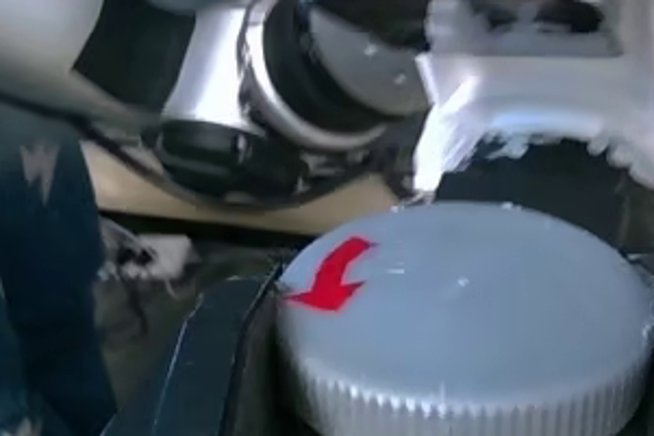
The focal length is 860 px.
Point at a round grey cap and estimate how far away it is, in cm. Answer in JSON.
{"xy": [459, 337], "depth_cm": 10.5}
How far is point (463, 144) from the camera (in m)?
0.203
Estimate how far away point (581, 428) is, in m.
0.099
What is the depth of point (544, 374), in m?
0.099
